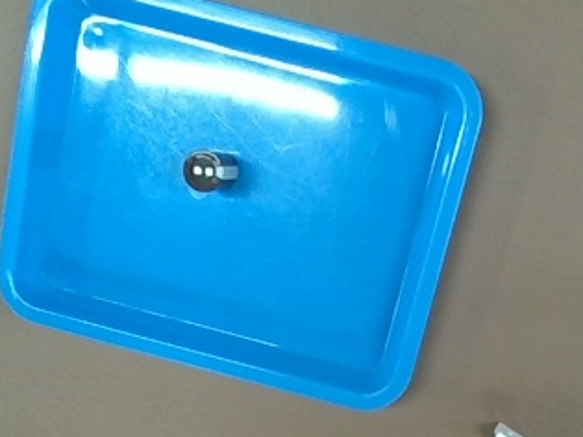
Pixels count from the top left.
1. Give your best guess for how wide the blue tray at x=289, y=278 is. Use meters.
0.33 m, roughly.
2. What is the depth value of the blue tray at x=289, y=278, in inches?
I'd say 22 in.
